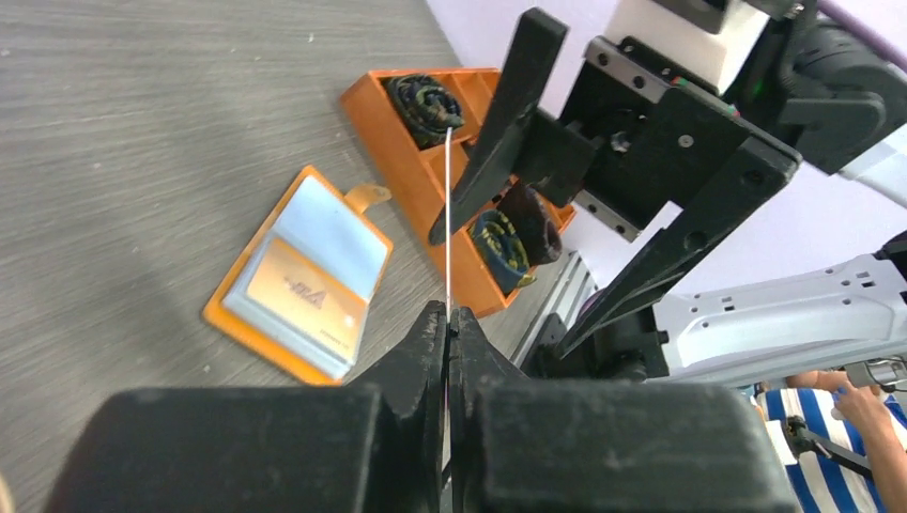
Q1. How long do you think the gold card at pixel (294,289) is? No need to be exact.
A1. 9 centimetres

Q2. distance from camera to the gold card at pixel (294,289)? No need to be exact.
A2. 31 centimetres

